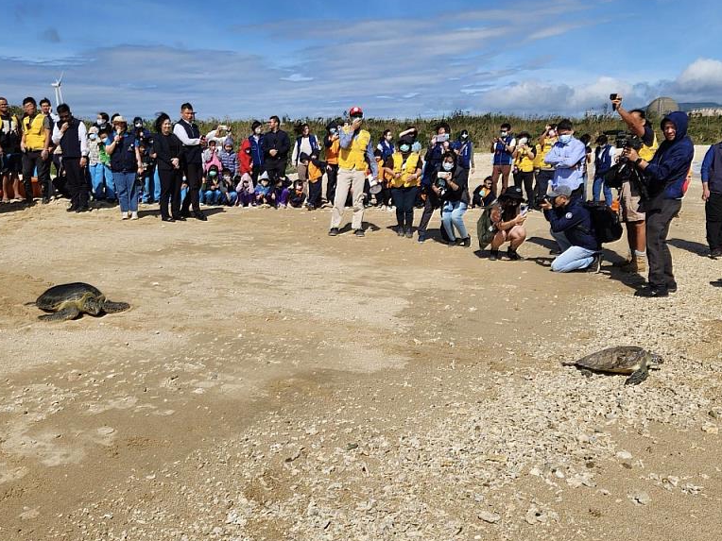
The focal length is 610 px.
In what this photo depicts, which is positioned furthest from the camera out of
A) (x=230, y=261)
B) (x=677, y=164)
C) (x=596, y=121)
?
(x=596, y=121)

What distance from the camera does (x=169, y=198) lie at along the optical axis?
11248 millimetres

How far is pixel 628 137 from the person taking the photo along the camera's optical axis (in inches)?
274

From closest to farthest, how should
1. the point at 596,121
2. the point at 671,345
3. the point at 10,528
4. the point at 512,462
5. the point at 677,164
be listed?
1. the point at 10,528
2. the point at 512,462
3. the point at 671,345
4. the point at 677,164
5. the point at 596,121

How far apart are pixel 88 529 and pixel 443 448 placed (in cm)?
185

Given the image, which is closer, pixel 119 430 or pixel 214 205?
pixel 119 430

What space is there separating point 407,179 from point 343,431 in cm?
663

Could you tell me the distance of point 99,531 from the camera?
2786 millimetres

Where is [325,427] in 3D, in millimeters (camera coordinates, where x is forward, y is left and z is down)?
(3690, 214, 945)

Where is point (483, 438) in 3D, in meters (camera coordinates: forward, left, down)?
(3.58, -0.71, 0.98)

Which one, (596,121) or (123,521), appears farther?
(596,121)

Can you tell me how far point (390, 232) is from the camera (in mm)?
10407

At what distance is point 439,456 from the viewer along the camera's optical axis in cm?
339

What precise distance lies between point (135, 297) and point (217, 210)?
254 inches

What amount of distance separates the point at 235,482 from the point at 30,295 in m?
4.42

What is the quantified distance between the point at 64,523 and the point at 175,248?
6.31m

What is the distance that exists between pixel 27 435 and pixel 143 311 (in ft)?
7.87

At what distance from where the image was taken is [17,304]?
609cm

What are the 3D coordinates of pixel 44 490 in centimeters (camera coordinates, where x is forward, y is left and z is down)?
(306, 159, 111)

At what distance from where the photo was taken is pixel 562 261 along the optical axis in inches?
303

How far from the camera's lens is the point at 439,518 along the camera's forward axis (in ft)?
9.42

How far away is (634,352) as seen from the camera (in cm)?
449

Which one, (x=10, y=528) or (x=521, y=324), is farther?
(x=521, y=324)
